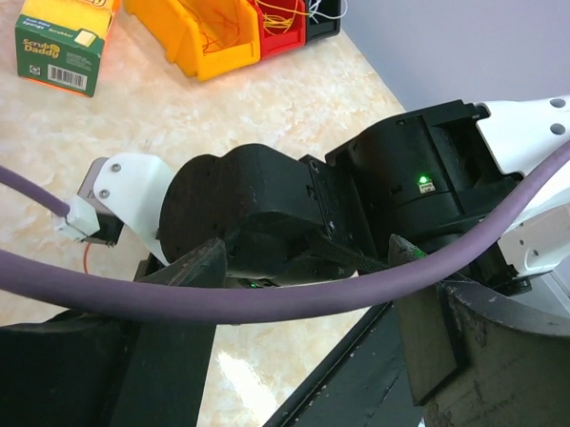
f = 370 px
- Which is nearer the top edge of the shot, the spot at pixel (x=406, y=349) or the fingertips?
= the fingertips
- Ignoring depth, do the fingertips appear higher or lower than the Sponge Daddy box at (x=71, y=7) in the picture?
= lower
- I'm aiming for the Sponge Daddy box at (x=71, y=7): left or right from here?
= left
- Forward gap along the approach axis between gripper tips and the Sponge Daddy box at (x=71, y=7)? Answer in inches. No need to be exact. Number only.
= 12
